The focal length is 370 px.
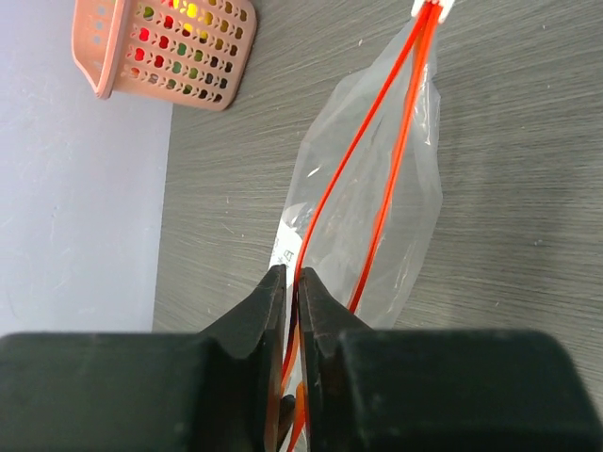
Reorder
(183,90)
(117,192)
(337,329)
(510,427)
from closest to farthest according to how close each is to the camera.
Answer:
1. (510,427)
2. (337,329)
3. (183,90)
4. (117,192)

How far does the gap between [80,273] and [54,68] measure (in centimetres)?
35.8

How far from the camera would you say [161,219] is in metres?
0.760

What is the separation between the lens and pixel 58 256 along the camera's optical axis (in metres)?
0.649

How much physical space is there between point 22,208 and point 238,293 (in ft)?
1.366

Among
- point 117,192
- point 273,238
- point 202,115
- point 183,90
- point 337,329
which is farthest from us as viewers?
point 117,192

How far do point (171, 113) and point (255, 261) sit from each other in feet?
1.468

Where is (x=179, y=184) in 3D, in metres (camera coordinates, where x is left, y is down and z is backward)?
(0.209, -0.082, -0.659)

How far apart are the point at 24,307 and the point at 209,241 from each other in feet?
1.167

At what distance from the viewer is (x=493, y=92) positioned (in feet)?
0.849

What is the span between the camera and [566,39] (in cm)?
22.8

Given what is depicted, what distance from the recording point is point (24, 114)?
1.968 feet

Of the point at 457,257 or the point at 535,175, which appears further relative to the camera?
the point at 457,257

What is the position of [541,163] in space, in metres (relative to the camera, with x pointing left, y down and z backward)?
(-0.156, -0.043, -0.234)

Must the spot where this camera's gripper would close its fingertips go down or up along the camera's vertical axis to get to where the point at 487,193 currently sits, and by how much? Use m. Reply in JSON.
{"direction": "up", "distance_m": 0.044}

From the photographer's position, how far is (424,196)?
29.5 centimetres

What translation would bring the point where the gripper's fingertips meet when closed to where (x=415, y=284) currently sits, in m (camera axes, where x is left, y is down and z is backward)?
(-0.097, 0.026, -0.145)

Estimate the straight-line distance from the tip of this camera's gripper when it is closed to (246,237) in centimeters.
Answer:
34.2

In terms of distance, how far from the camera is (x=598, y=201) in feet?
0.690

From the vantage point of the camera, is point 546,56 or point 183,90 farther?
point 183,90

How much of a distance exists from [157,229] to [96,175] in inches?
6.00

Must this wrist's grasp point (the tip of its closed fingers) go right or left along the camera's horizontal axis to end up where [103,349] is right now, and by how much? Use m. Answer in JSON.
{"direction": "left", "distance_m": 0.016}

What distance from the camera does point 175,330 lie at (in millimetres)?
633

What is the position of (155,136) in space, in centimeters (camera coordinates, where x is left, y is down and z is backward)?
(28.0, -18.8, -73.4)

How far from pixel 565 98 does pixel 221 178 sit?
422mm

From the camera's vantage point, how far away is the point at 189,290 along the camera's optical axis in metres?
0.601

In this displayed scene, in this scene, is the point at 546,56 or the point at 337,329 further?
the point at 546,56
